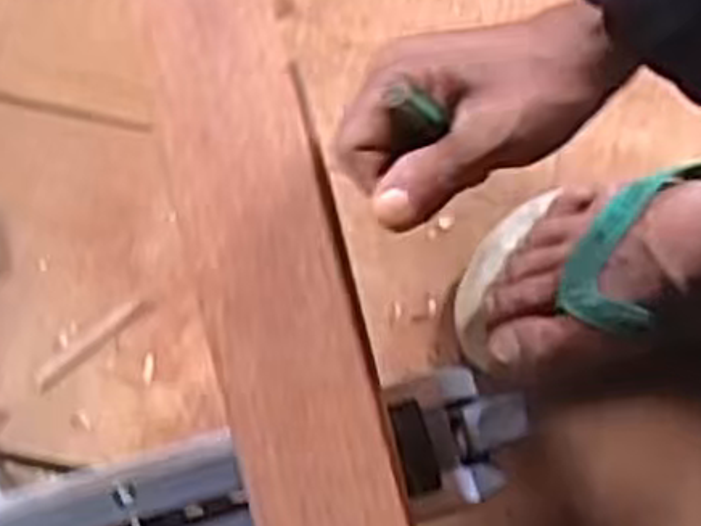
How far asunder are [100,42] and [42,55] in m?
0.035

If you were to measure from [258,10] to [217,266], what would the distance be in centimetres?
11.7

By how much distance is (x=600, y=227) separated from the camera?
1.996ft

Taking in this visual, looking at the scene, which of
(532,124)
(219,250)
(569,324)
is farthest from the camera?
(569,324)

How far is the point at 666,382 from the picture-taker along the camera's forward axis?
0.636 meters

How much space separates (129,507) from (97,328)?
12.9 cm

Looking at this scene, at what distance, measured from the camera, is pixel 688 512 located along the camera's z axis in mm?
629

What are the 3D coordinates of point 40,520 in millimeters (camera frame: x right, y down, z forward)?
(-143, 120, 560)

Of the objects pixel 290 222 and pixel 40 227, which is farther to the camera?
pixel 40 227

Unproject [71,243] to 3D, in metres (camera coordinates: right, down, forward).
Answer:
(-0.154, -0.010, 0.672)

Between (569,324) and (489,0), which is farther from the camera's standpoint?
(489,0)

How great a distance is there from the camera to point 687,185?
628mm

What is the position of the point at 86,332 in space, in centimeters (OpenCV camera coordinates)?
(-14.3, 3.8, 65.7)

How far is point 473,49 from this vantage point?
1.606ft

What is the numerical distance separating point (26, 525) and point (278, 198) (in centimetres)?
19.3

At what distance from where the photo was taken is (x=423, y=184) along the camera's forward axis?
470 mm

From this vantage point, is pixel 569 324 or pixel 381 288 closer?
pixel 569 324

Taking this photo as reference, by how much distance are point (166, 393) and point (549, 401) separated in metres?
0.206

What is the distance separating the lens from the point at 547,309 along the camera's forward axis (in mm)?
616

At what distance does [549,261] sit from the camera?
624 millimetres

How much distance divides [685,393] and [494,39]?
251mm

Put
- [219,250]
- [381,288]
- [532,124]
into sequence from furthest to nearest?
[381,288], [219,250], [532,124]

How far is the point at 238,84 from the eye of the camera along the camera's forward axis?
54.4cm
